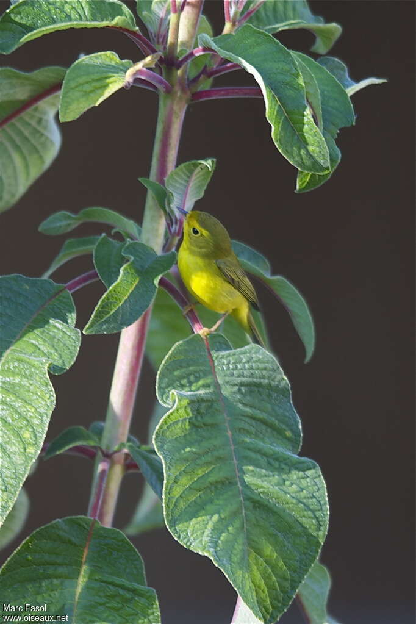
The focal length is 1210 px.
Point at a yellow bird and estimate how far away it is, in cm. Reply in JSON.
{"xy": [216, 272], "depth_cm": 94.5}
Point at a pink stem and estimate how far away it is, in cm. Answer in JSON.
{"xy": [226, 93], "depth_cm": 80.6}
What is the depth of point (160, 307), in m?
0.95
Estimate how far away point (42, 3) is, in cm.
73.3
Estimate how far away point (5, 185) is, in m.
0.94
